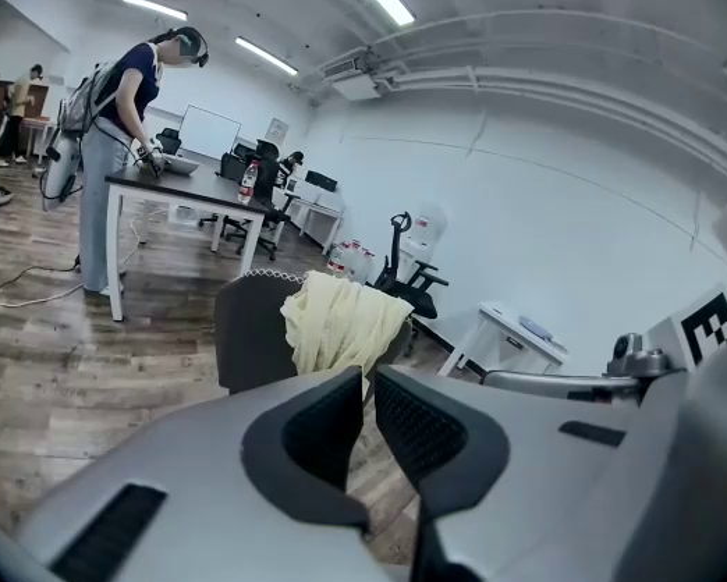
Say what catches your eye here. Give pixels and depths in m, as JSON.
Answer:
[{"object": "garment", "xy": [340, 323], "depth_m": 0.267}, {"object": "chair", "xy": [251, 326], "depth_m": 0.333}]

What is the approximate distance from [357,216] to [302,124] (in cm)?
337.8

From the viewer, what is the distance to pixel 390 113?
2569 millimetres

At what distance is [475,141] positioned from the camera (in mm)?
1819

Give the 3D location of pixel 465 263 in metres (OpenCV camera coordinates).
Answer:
(1.032, -0.259, 1.978)

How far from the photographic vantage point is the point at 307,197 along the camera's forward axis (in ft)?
8.545

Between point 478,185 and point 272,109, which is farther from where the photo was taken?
point 272,109

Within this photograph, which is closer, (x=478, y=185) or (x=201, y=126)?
(x=478, y=185)

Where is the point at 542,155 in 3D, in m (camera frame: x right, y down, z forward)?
(1.748, -1.265, 1.399)

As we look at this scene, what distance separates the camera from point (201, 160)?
3.109 m

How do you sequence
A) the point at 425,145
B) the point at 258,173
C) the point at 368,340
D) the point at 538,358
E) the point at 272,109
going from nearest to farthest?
the point at 368,340
the point at 538,358
the point at 258,173
the point at 425,145
the point at 272,109

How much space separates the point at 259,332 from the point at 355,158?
11.505 feet

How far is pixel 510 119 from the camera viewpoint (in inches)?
60.58

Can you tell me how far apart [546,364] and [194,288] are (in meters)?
2.839

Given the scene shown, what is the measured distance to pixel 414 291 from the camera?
169.4cm

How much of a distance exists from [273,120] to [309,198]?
299.5 centimetres

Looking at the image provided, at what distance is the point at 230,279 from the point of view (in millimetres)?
1593

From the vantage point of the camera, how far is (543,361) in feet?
4.799
